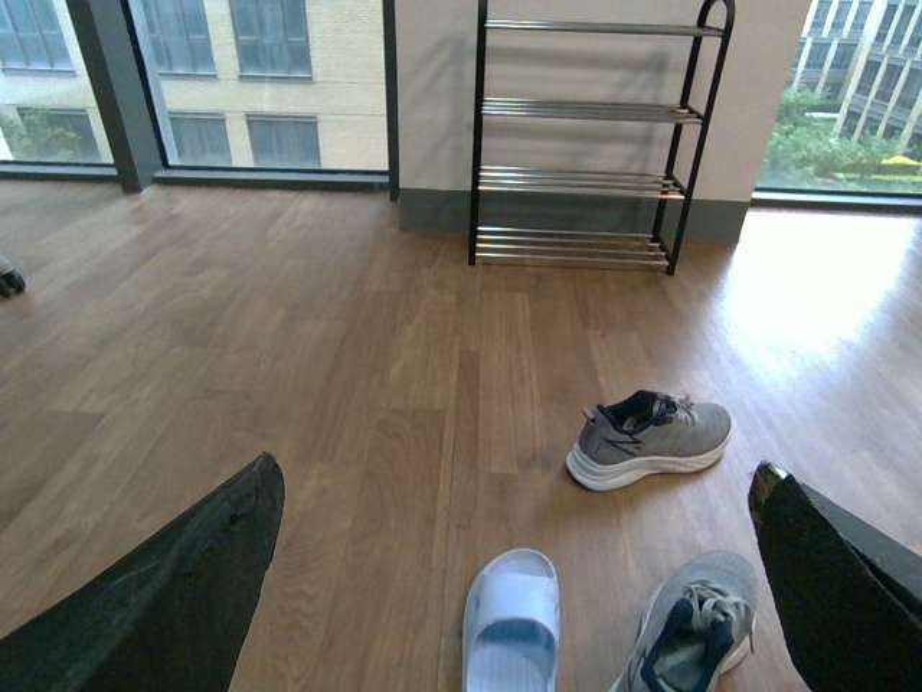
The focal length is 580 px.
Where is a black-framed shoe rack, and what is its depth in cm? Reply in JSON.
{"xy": [631, 248], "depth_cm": 151.3}
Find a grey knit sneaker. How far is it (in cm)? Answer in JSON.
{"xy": [636, 438], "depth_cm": 76.7}
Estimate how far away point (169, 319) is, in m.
1.19
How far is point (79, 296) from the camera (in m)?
1.27
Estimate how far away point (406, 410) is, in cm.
93.2
